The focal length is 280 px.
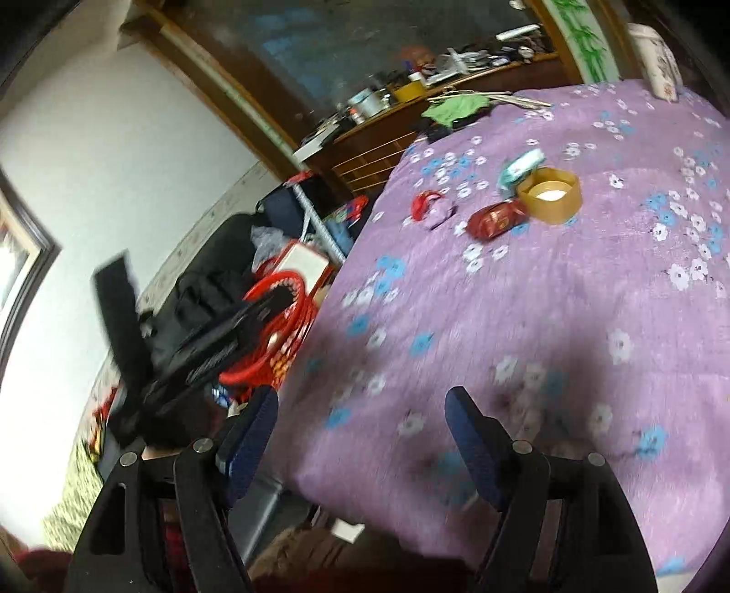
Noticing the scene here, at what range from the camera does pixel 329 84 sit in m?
0.949

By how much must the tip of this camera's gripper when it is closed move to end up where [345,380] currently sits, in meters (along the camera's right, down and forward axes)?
(-0.016, 0.029, 0.147)

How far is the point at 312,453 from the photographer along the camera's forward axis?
239 mm

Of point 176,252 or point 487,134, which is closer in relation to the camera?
point 487,134

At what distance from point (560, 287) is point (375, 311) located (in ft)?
0.648

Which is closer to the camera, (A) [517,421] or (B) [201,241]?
(A) [517,421]

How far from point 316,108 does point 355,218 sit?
671mm

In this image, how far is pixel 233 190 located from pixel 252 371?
1499 mm

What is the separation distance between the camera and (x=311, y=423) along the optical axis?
263 millimetres

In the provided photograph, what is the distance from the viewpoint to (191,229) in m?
1.283

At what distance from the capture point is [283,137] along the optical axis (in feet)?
3.731

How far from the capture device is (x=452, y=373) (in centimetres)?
21.1

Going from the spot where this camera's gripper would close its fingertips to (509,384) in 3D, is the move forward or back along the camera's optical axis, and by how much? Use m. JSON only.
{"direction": "forward", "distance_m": 0.046}

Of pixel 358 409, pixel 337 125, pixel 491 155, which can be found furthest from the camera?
pixel 337 125

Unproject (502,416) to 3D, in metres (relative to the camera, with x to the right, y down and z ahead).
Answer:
(0.097, 0.069, 0.164)

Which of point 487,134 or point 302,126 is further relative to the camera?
point 302,126

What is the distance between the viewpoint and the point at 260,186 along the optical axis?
155.7cm

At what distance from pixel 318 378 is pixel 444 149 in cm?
48.3

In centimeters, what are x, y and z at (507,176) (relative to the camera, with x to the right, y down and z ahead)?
(15.7, -14.7, 24.2)

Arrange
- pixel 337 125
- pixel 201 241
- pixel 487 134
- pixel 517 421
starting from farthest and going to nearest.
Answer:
pixel 201 241, pixel 337 125, pixel 487 134, pixel 517 421

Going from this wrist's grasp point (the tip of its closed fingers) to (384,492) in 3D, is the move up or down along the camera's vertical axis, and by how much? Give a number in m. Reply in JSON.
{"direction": "down", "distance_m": 0.095}

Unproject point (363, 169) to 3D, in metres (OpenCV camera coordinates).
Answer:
(0.017, -0.641, 1.112)

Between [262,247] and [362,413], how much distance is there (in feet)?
3.573

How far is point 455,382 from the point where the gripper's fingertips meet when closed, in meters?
0.107

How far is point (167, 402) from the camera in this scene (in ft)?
0.423

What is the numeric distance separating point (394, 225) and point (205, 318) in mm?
790

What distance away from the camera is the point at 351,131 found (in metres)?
0.944
